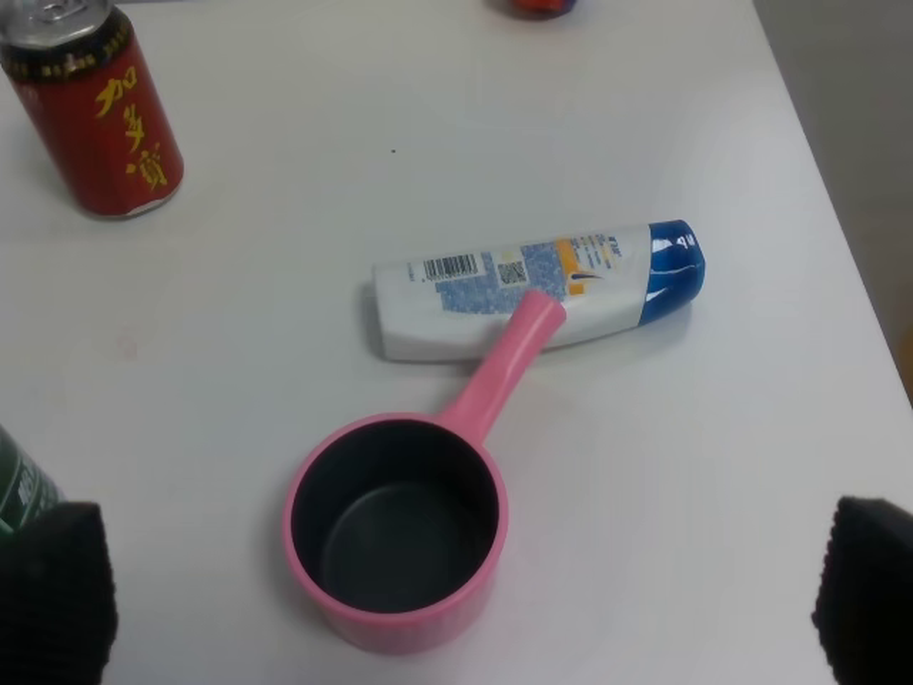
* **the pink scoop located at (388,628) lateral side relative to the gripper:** left
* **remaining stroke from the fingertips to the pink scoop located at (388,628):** 15.3 cm
